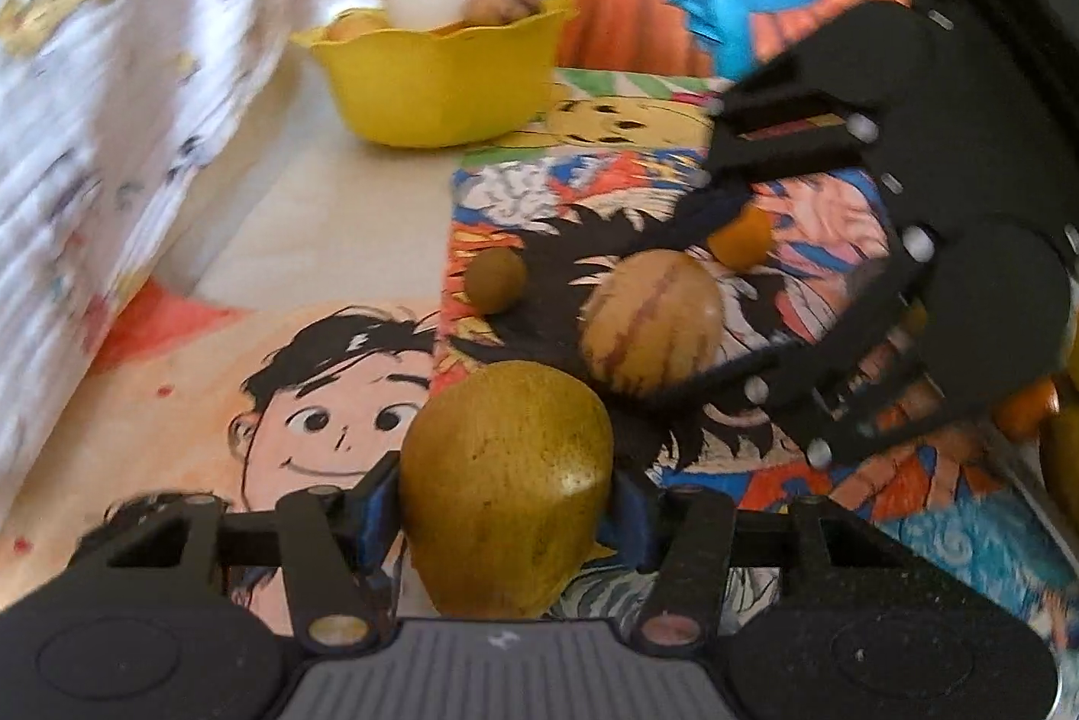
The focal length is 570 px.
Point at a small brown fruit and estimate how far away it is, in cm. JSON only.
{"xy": [495, 280], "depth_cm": 23.9}
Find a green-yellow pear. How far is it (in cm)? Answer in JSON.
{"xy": [508, 490], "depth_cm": 11.6}
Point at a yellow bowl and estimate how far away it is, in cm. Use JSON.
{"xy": [436, 85], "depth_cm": 34.5}
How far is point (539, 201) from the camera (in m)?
0.328
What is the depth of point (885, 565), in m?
0.068
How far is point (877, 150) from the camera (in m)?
0.128
